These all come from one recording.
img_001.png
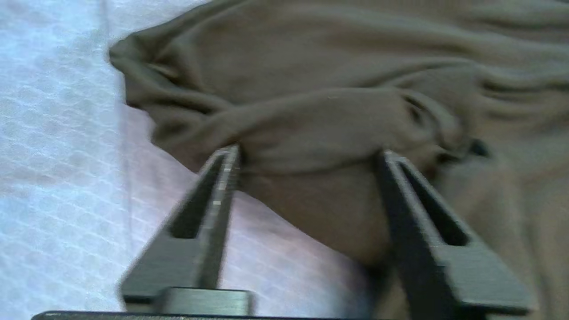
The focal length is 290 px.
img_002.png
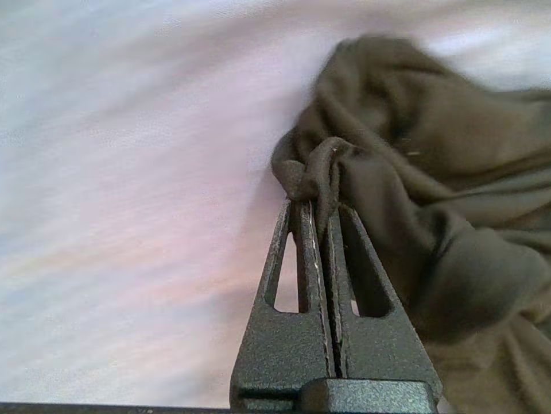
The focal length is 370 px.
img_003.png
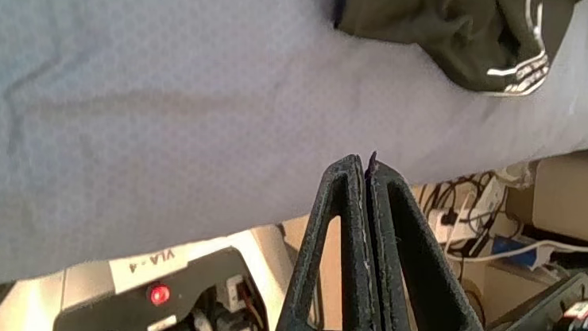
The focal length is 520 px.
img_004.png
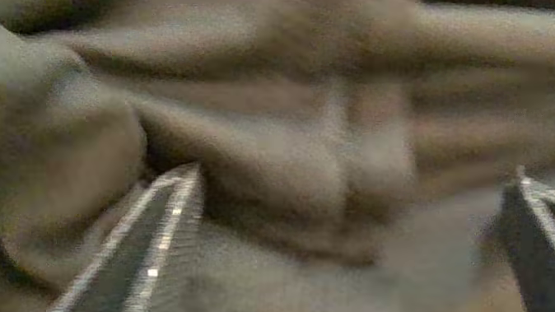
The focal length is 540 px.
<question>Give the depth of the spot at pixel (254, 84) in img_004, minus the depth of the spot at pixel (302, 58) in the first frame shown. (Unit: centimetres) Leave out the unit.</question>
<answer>3.5</answer>
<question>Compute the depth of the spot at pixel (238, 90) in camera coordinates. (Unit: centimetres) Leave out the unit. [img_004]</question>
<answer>14.6</answer>
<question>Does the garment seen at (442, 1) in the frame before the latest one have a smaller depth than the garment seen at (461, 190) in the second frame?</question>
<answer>no</answer>
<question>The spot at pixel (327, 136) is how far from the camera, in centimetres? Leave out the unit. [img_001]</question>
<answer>10.0</answer>
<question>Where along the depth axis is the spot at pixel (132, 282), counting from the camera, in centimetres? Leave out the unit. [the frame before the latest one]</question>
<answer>65.0</answer>
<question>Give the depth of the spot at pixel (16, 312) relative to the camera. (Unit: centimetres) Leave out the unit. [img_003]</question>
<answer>57.4</answer>
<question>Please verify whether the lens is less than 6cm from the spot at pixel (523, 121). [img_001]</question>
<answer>no</answer>
